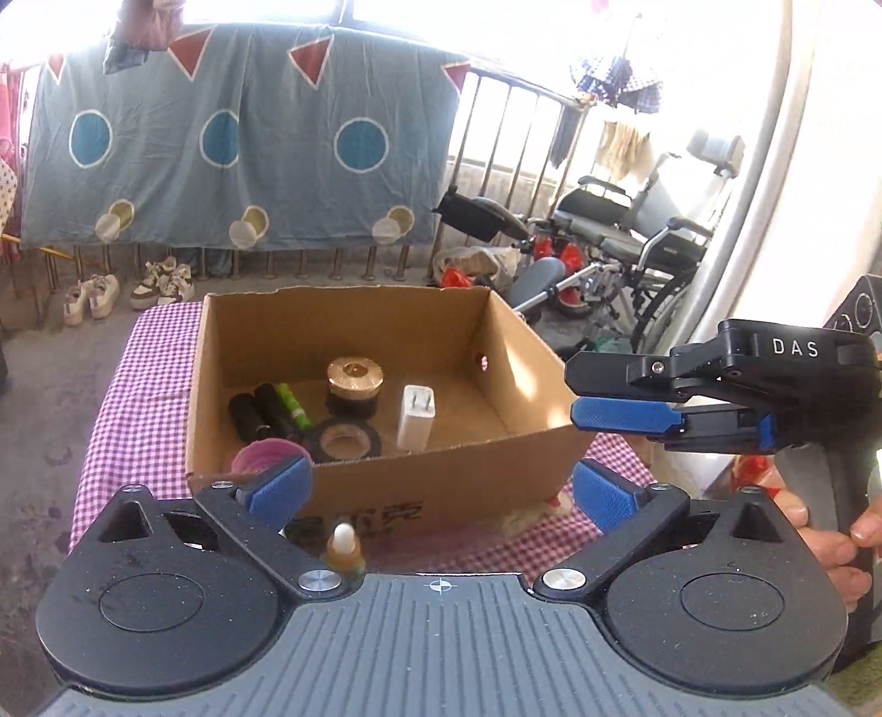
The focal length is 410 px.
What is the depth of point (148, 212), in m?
1.120
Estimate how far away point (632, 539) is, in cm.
7.1
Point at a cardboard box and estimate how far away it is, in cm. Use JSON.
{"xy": [386, 474], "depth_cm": 23.4}
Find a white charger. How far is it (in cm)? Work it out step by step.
Position in the image: (416, 423)
Endpoints: (399, 416), (433, 421)
Span in pixels = √((433 − 399)² + (421 − 416)²) = 34 px
True span ≈ 2.8 cm
Distance from the camera = focal length × true span ÷ span in pixels = 410 × 2.8 ÷ 34 = 33.8 cm
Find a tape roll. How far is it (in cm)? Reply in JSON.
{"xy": [342, 440], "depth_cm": 35.0}
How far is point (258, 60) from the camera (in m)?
0.984
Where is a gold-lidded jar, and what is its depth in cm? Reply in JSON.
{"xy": [355, 383], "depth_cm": 36.5}
